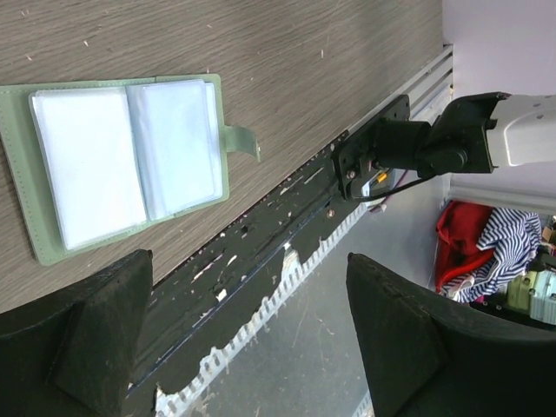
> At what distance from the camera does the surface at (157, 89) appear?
0.249 metres
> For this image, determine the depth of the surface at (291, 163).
0.392 metres
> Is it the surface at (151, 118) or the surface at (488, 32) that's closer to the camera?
the surface at (151, 118)
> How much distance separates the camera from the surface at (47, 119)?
0.196 metres
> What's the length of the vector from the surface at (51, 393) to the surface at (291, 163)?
0.336 metres
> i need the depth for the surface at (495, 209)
0.786 metres
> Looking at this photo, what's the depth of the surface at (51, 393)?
0.072 metres
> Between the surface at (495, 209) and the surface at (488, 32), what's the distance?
0.342 metres
